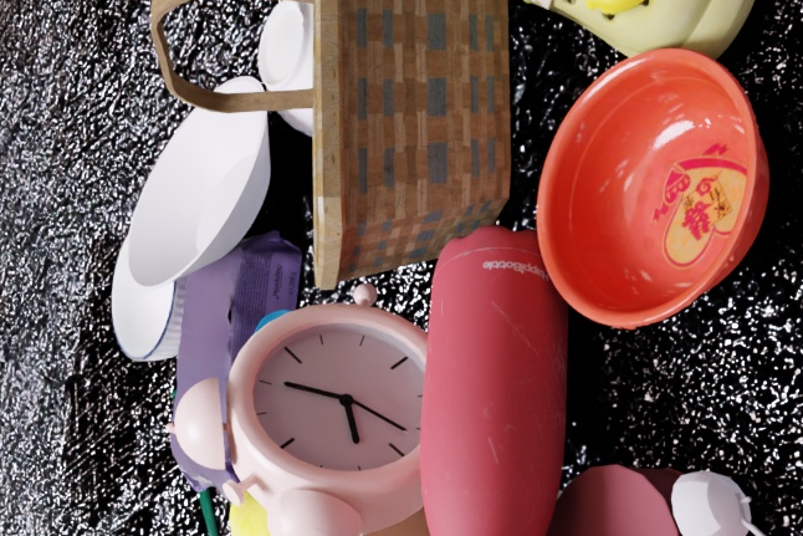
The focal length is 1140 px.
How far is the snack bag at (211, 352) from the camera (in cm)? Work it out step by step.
Edge pixels: (277, 233), (186, 479)
Physical span ≈ 20.2 cm
Apparent span = sqrt((277 - 186)^2 + (479 - 233)^2) = 262 px
Depth = focal length * physical span / apparent span = 1140 * 20.2 / 262 = 87.9 cm
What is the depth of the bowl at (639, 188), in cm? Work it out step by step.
Edge pixels: (652, 50), (652, 324)
Physical span ≈ 13.1 cm
Apparent span = 324 - 50 = 274 px
Depth = focal length * physical span / apparent span = 1140 * 13.1 / 274 = 54.5 cm
